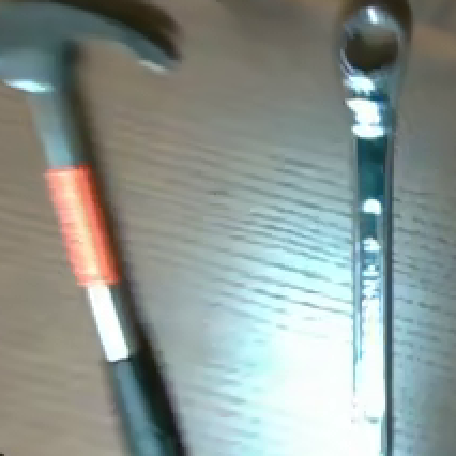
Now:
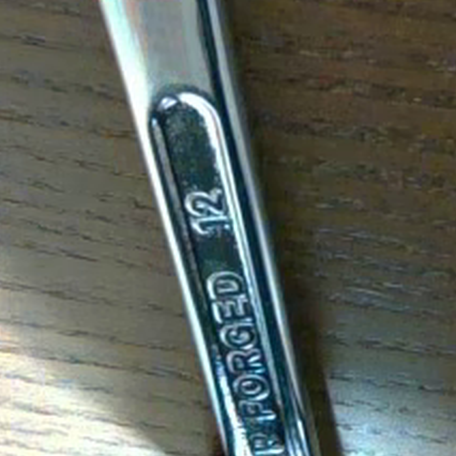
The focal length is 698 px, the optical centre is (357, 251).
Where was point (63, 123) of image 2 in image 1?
[330, 215]
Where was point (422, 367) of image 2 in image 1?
[445, 322]
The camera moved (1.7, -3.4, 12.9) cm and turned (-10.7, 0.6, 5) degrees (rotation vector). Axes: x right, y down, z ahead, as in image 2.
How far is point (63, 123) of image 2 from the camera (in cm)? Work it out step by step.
In image 1: (330, 215)
Lens distortion: small
With the camera's turn undone = (330, 215) rotated by (10.7, -0.6, -5) degrees = (313, 85)
Parallax in x = 313 - 63 = 250 px
Pixels from centre = 313 - 357 = -44 px
Depth = (focal length * move right - pixels from centre * move ahead) / parallax = (698 * 1.7 - (-44) * 12.9) / 250 = (1186.6 - (-567.6)) / 250 = 1754.2 / 250 = 7.0 cm
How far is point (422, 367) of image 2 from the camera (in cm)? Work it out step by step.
In image 1: (445, 322)
Lens distortion: small
With the camera's turn undone = (445, 322) rotated by (10.7, -0.6, -5) degrees = (438, 184)
Parallax in y = 184 - 367 = -183 px
Pixels from centre = 184 - 251 = -67 px
Depth = (focal length * move down - pixels from centre * move ahead) / parallax = (698 * (-3.4) - (-67) * 12.9) / (-183) = (-2373.2 - (-864.3)) / (-183) = -1508.9 / (-183) = 8.2 cm
